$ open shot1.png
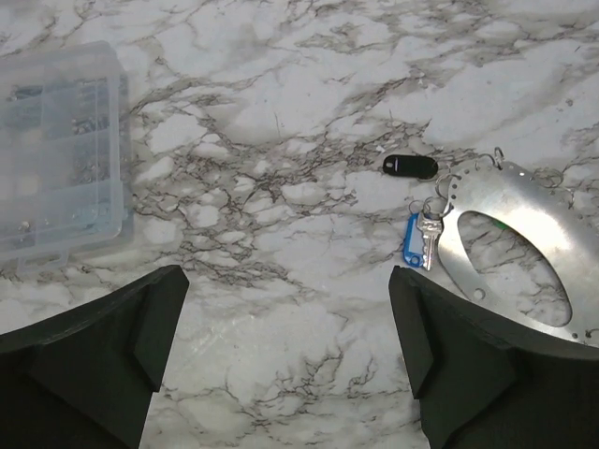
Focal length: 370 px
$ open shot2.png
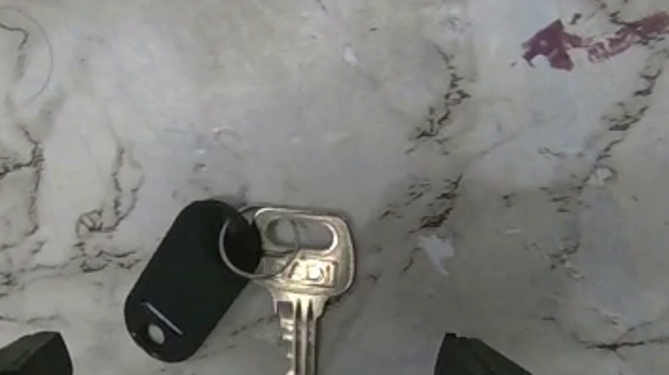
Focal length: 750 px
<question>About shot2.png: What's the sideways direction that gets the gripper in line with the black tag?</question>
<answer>left</answer>
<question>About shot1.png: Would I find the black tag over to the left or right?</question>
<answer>right</answer>
